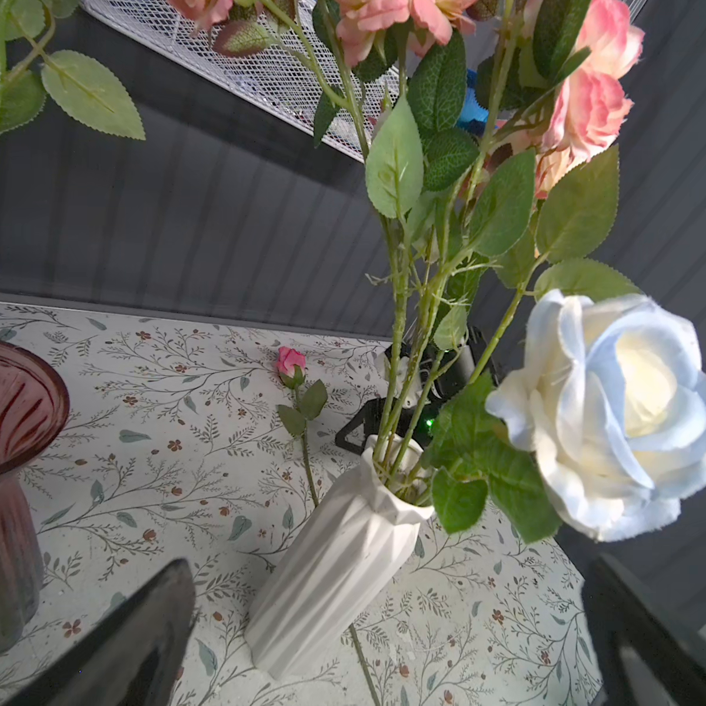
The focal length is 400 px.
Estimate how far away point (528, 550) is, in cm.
68.4
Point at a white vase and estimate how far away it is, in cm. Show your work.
Pixel: (343, 550)
Edge pixels: (297, 536), (373, 597)
Apparent span = sqrt((373 - 297)^2 + (597 - 536)^2) = 97 px
Real span ≈ 7.5 cm
Depth = focal length * real span / apparent span = 400 * 7.5 / 97 = 30.9 cm
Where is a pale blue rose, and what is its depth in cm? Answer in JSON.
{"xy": [612, 415], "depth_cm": 11.9}
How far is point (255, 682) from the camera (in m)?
0.356
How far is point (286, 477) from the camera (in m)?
0.535
